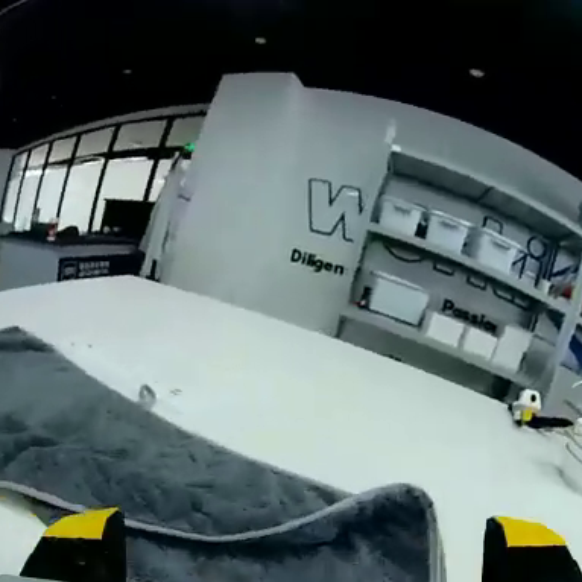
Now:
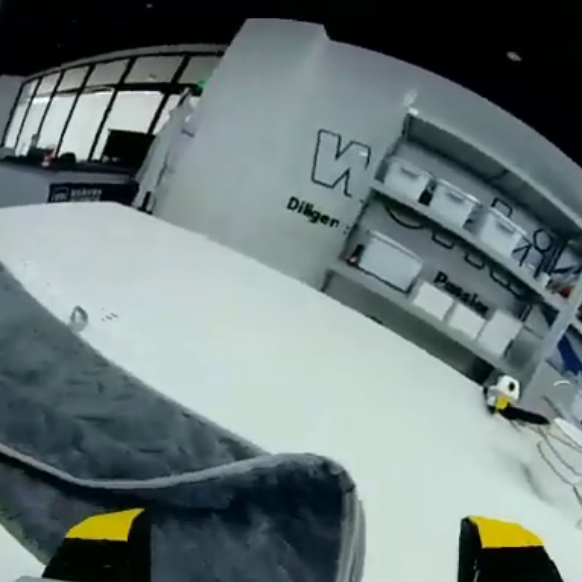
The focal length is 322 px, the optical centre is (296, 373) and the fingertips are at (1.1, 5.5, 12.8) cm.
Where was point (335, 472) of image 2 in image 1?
[416, 494]
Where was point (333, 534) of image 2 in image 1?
[420, 543]
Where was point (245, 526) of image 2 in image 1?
[350, 551]
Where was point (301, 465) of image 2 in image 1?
[391, 494]
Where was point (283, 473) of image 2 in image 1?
[378, 503]
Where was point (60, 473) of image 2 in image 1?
[189, 535]
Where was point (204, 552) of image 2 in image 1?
[326, 577]
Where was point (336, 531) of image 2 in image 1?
[423, 540]
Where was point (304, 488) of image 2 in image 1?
[394, 512]
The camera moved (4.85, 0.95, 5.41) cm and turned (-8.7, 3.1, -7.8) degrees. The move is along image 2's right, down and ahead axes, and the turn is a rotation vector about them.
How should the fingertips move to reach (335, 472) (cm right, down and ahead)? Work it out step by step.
Same point in image 1: (416, 494)
Lens distortion: too large to triangulate
Depth ≈ 19.7 cm
Right of the camera ≈ 2.5 cm
Down from the camera ≈ 6.3 cm
Offset = (right, down, depth) - fingertips = (2.5, 6.3, 19.7) - (1.1, 5.5, 12.8) = (1.4, 0.8, 6.9) cm
Would closing now pinch that exact spot? no
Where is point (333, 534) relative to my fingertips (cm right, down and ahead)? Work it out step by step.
Same point in image 1: (420, 543)
Lens distortion: too large to triangulate
Depth ≈ 19.6 cm
Right of the camera ≈ 2.5 cm
Down from the camera ≈ 10.8 cm
Offset = (right, down, depth) - fingertips = (2.5, 10.8, 19.6) - (1.1, 5.5, 12.8) = (1.4, 5.3, 6.8) cm
Would closing now pinch that exact spot? no
